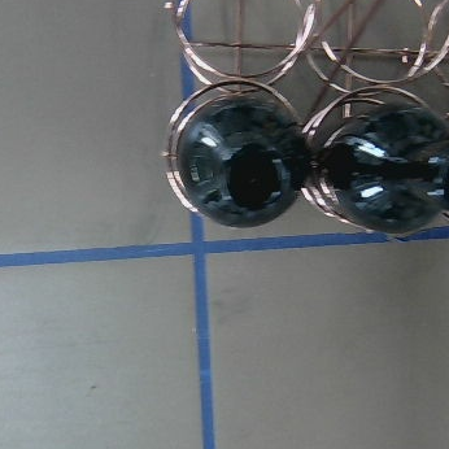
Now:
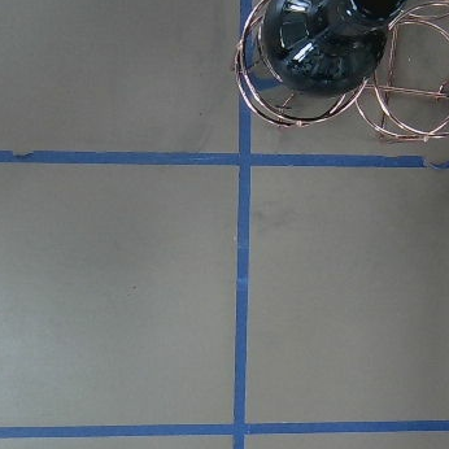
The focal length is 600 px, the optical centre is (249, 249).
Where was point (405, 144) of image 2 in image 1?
hidden
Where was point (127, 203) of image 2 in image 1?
[81, 301]
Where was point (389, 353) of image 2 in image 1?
[369, 438]
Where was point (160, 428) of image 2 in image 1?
out of view
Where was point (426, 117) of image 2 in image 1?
hidden
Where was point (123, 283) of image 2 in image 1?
[83, 384]
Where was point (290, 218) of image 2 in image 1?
[250, 305]
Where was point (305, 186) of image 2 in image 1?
[264, 270]
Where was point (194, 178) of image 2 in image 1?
[147, 271]
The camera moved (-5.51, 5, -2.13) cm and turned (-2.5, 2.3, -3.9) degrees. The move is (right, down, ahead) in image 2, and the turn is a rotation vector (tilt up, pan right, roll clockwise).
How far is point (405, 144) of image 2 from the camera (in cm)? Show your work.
Same point in image 1: hidden, so can't triangulate
Estimated depth ≈ 50.7 cm
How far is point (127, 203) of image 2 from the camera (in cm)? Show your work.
Same point in image 1: (81, 301)
Lens distortion: small
With the camera's turn undone = (81, 301) rotated by (2.5, -2.3, 3.9) degrees = (53, 263)
Shift in x = 53 - 127 = -74 px
Pixels from centre = 53 - 249 = -196 px
Depth = (focal length * move right - pixels from centre * move ahead) / shift = (600 * (-5.51) - (-196) * (-2.13)) / (-74) = (-3306 - 417.48) / (-74) = -3723.48 / (-74) = 50.3 cm
